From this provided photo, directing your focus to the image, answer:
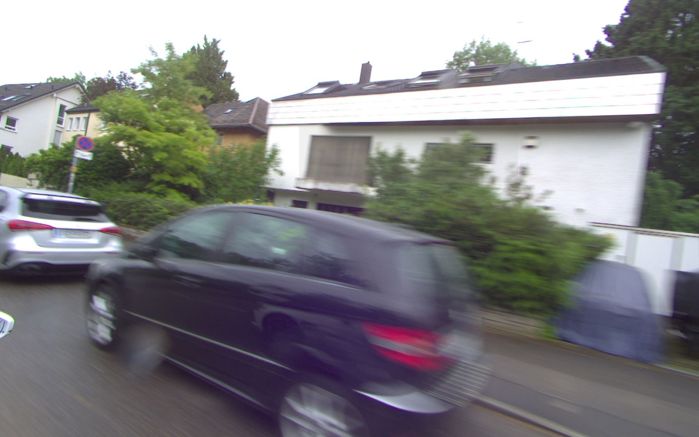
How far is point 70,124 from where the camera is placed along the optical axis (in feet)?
104

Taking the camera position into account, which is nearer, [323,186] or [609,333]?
[609,333]

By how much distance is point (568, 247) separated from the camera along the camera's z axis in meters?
5.81

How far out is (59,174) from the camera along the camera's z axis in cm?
1584

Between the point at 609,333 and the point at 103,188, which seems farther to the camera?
the point at 103,188

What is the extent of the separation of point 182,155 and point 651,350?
47.2ft

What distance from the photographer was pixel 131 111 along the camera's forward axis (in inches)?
503

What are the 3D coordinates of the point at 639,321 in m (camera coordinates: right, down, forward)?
(4.37, 1.36, 5.43)

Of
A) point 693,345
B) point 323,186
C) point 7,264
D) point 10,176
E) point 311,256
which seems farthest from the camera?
point 10,176

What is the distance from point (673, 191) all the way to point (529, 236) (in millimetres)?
14496

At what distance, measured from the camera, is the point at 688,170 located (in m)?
18.6

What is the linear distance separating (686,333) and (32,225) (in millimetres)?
10215

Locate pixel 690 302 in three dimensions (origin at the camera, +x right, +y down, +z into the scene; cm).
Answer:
(514, 108, 544)

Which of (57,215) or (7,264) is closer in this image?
(7,264)

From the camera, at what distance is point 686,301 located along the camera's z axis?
18.1 feet

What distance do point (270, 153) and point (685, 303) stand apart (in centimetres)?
1466

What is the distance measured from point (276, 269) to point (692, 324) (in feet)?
22.4

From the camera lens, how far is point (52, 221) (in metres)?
5.59

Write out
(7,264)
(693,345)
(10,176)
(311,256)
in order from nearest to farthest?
(311,256), (7,264), (693,345), (10,176)

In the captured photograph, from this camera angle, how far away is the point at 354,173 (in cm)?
1460

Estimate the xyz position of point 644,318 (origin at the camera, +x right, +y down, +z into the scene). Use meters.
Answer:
(4.44, 1.31, 5.44)

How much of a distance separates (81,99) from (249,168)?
40053mm

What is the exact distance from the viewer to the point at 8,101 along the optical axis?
123 ft
